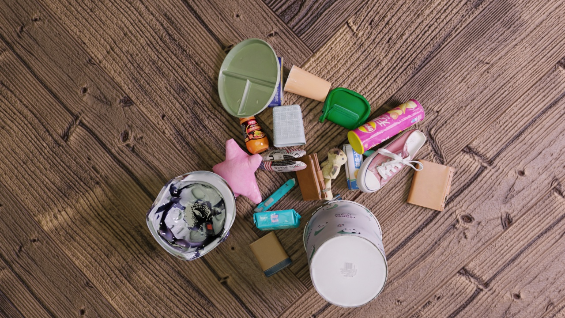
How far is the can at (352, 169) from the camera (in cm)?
117.1
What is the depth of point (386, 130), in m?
1.089
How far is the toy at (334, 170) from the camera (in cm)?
116.1
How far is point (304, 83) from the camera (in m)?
1.134
